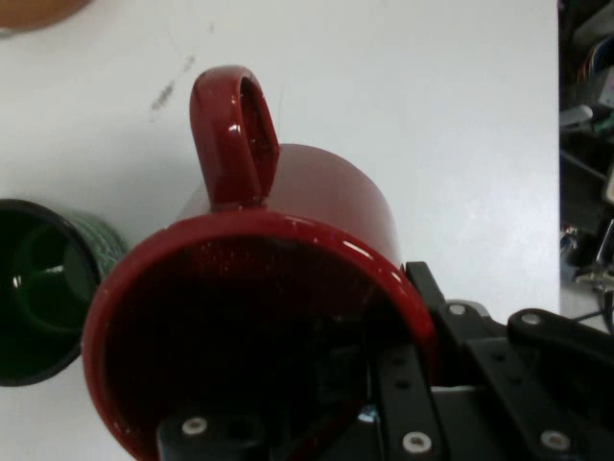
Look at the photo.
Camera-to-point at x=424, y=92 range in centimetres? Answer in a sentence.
The depth is 35.6 centimeters.
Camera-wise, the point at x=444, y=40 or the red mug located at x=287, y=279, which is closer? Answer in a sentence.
The red mug located at x=287, y=279 is nearer the lens.
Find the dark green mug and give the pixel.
x=39, y=279
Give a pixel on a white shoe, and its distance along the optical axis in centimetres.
I can't spot any white shoe.
